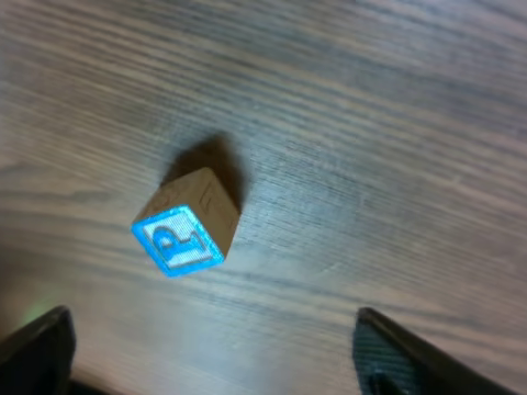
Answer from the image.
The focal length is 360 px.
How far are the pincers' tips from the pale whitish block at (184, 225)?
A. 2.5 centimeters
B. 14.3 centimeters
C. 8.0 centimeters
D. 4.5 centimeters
D.
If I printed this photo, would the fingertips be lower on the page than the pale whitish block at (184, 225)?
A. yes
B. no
A.
